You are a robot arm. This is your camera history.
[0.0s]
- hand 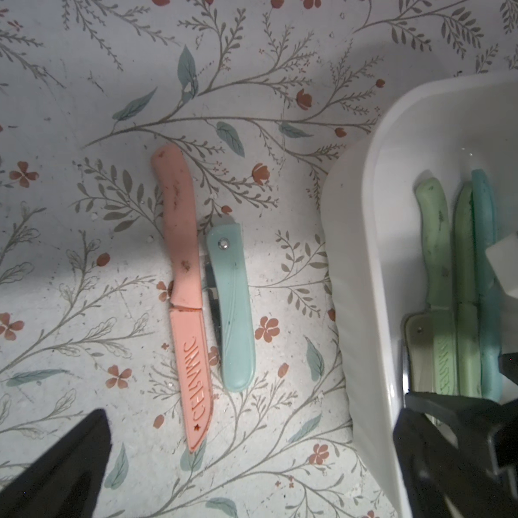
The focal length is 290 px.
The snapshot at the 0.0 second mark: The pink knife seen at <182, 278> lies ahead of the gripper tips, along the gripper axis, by 8.0 cm.
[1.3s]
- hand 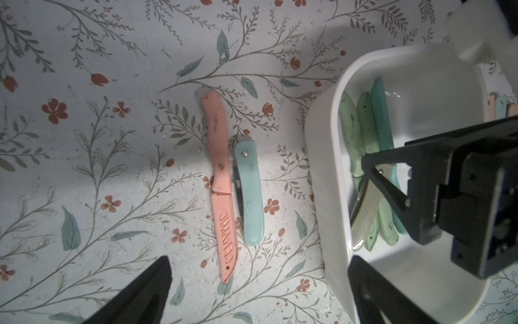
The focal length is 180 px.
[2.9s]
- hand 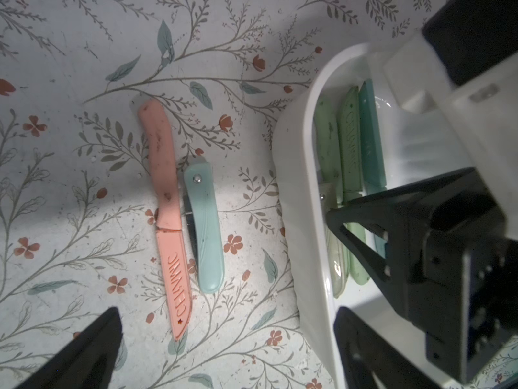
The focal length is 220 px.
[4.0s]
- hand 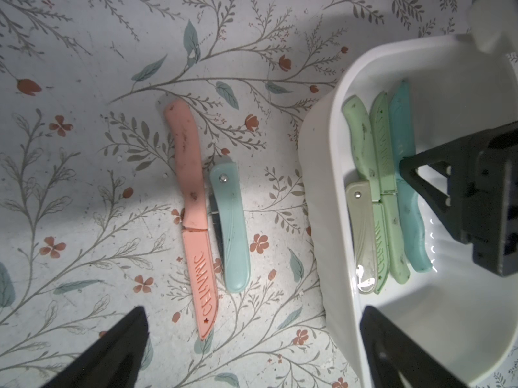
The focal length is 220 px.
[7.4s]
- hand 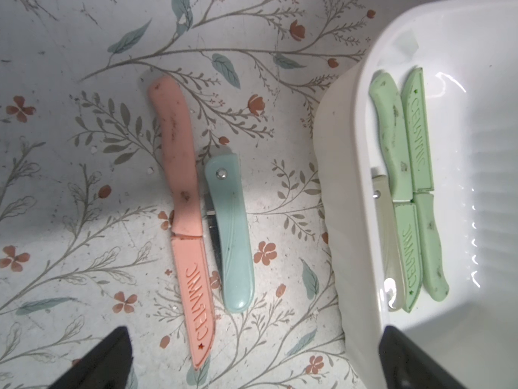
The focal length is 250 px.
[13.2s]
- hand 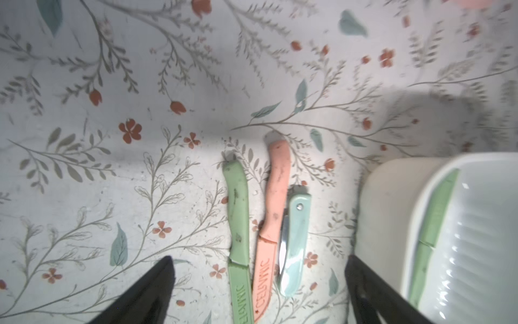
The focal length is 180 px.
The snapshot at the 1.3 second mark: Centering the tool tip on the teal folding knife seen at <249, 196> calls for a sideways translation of 0.9 cm to the left.
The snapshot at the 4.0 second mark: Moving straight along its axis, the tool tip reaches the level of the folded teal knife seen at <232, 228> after 7.5 cm.
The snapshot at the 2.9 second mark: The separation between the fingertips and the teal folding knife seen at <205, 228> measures 7.7 cm.
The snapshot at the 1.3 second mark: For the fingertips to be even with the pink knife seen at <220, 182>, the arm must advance 7.9 cm.
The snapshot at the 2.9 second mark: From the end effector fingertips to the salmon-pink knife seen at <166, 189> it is 9.2 cm.
